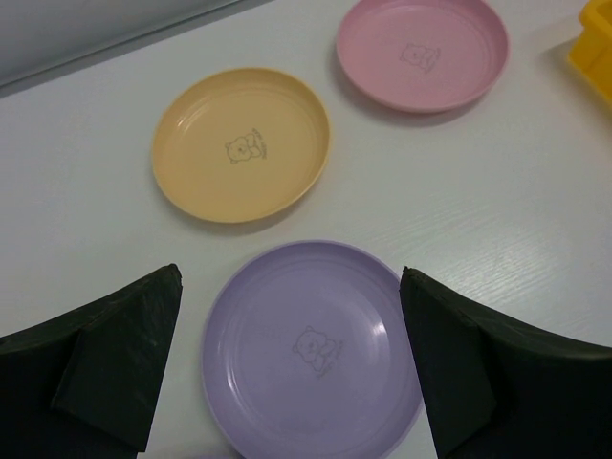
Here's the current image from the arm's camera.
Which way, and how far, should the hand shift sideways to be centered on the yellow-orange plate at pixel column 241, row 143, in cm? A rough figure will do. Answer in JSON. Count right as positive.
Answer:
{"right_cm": -7}
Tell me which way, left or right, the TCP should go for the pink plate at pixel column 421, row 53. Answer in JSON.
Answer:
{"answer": "right"}
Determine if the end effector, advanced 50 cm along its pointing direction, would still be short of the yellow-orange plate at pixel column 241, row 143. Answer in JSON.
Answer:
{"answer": false}
